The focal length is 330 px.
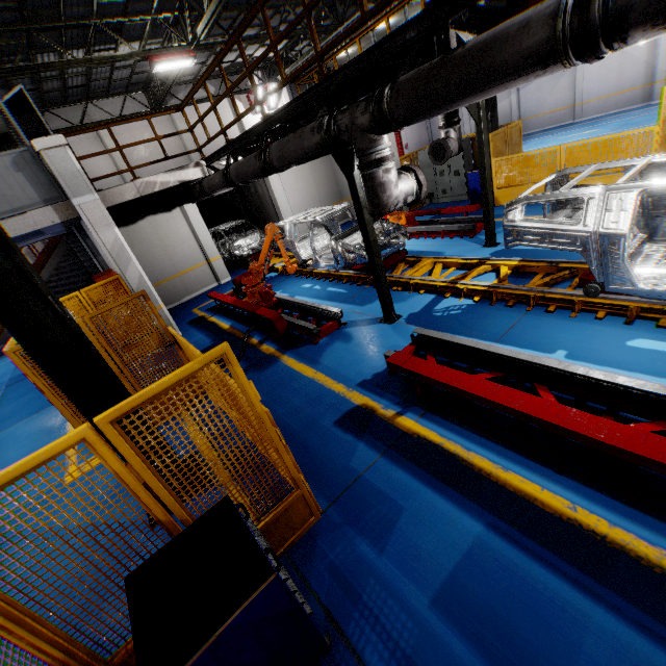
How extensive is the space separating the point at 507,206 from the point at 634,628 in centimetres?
488

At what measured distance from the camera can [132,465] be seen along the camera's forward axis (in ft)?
7.57

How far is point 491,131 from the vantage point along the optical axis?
38.2 feet

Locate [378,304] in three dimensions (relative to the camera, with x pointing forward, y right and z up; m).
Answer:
(7.64, 1.04, 0.66)

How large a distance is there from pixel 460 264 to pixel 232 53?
18.2m

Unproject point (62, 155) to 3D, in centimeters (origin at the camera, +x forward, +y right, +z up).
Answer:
(758, -615, 404)

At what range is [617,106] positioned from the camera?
21.0 metres

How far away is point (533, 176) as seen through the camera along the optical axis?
10.2 metres

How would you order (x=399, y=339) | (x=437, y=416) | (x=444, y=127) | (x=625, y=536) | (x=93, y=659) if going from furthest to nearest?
(x=444, y=127) → (x=399, y=339) → (x=437, y=416) → (x=625, y=536) → (x=93, y=659)

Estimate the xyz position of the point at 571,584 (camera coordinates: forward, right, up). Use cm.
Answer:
(248, 178, -187)

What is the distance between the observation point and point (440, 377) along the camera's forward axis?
3953mm

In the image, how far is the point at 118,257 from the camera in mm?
8602

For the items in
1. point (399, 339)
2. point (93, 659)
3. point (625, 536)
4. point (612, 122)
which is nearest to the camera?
point (93, 659)

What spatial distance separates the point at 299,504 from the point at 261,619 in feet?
4.45

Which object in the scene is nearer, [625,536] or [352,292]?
[625,536]

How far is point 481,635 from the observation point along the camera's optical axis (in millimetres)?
2393

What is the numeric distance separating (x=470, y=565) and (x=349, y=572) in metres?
1.06

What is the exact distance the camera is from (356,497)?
143 inches

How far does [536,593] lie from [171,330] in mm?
5754

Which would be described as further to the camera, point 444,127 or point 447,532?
point 444,127

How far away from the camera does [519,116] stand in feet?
82.7

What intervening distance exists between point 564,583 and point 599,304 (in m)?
4.12

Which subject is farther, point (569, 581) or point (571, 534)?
point (571, 534)
